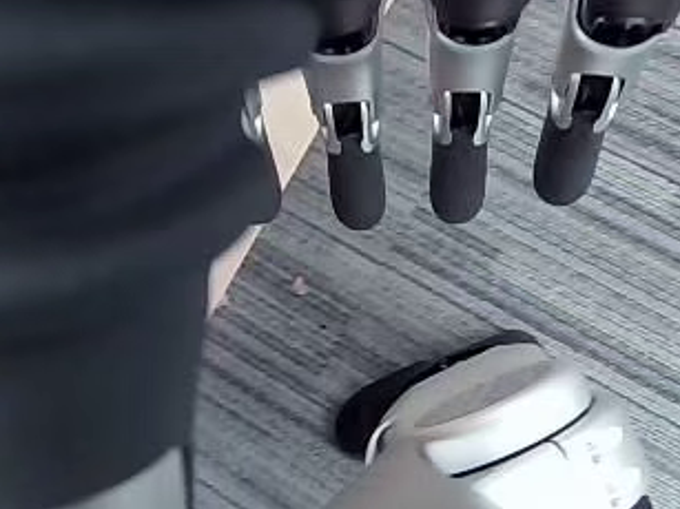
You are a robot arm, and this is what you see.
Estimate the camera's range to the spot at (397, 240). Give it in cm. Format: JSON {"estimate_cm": 61.4}
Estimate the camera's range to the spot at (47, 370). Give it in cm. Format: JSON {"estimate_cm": 4.5}
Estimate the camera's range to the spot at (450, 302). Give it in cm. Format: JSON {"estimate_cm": 58.9}
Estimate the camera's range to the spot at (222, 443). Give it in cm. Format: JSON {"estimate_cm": 61.2}
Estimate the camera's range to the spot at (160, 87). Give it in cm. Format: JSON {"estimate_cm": 4.5}
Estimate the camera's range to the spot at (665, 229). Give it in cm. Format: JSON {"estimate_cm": 55.8}
